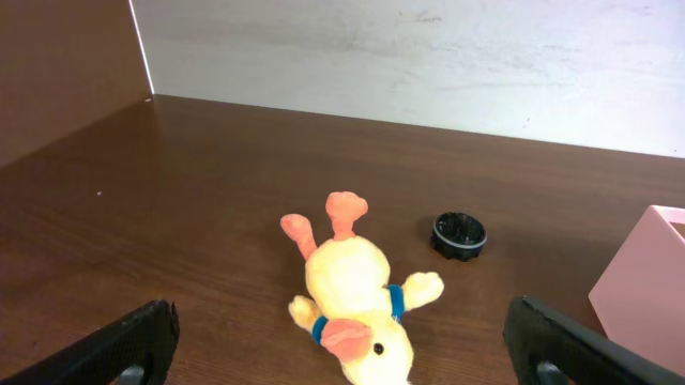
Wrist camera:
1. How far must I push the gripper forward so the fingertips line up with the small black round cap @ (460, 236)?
226 mm
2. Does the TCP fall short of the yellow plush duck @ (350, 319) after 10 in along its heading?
no
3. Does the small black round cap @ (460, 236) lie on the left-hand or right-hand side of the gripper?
right
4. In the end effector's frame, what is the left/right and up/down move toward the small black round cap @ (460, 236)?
118 mm right; 122 mm down
